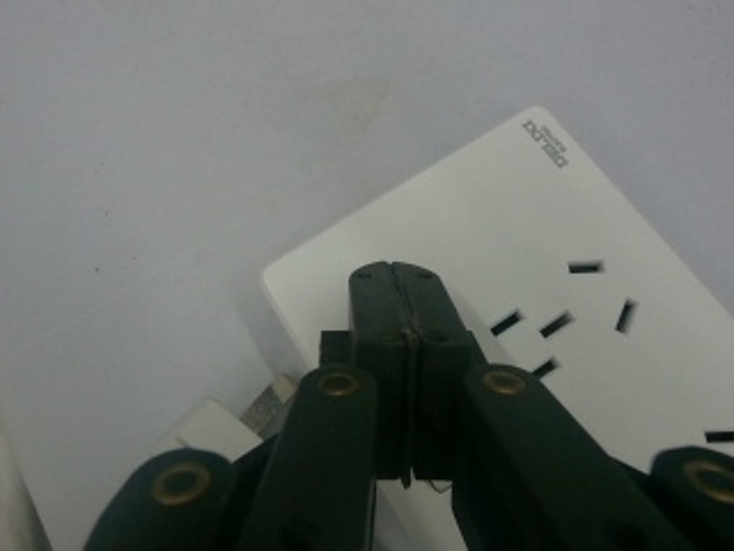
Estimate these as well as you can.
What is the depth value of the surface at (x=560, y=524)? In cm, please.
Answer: 4.9cm
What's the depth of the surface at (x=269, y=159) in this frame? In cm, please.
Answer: 15.4cm
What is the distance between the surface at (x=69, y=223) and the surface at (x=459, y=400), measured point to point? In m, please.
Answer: 0.135m
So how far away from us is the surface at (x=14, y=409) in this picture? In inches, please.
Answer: 5.3in
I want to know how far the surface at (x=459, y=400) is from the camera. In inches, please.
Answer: 2.9in
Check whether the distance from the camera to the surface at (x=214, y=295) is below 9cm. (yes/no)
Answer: no
